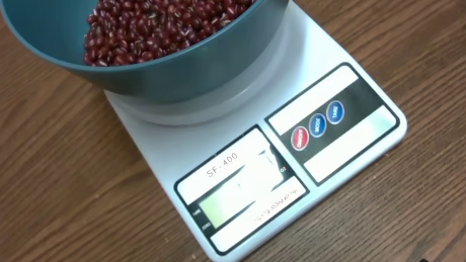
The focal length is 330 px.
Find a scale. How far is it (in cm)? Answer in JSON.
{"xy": [250, 157], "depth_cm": 21.0}
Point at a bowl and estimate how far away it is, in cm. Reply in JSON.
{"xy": [46, 11], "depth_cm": 19.9}
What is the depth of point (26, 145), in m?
0.26
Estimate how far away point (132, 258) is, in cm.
22.1
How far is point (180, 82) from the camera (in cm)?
16.5
